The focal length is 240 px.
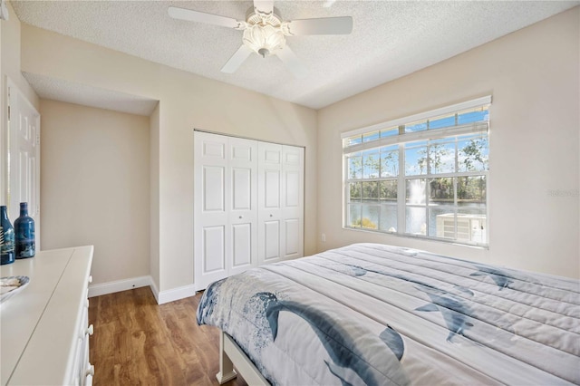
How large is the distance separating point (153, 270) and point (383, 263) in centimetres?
270

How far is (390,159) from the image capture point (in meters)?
3.23

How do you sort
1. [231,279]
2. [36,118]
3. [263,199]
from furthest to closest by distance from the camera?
[263,199]
[36,118]
[231,279]

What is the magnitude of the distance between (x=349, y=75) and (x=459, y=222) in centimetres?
209

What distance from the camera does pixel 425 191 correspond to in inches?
114

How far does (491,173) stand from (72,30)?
4057 mm

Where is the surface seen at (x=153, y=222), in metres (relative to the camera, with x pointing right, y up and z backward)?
(-1.66, -0.36, -2.97)

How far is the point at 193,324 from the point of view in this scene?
2258 millimetres

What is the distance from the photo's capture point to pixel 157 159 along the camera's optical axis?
9.05 ft

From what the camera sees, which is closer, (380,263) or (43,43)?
(380,263)

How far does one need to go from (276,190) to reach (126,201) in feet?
6.42

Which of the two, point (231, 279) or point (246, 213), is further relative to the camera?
point (246, 213)

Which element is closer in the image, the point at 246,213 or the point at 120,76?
the point at 120,76

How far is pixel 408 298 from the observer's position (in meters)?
1.14

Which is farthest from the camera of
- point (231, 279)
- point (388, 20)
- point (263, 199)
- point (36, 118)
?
point (263, 199)

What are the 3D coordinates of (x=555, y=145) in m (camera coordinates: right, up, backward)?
(2.19, 0.39, -2.02)

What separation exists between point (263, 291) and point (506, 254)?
7.75 feet

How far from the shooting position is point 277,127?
3641 mm

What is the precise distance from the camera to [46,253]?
4.81 feet

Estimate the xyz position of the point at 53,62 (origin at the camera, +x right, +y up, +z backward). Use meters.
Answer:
(-2.09, 1.15, -2.16)

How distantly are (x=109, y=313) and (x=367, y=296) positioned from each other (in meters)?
2.61

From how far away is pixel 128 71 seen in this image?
2.50 m

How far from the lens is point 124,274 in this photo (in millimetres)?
3037
